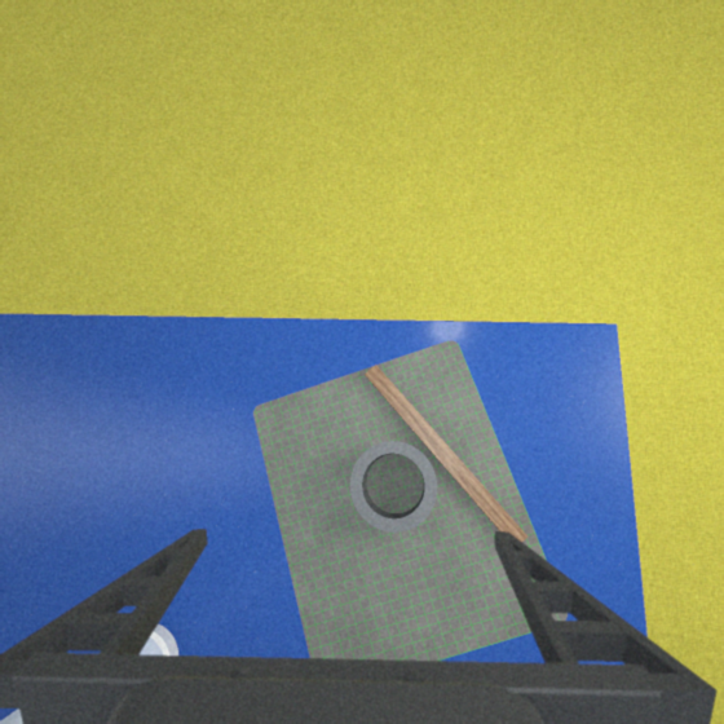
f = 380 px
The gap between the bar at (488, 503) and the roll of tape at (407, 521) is 1.1 cm.
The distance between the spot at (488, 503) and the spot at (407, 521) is 10.7 cm.
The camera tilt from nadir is 16 deg.
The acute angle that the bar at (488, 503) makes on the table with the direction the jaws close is 50 deg.
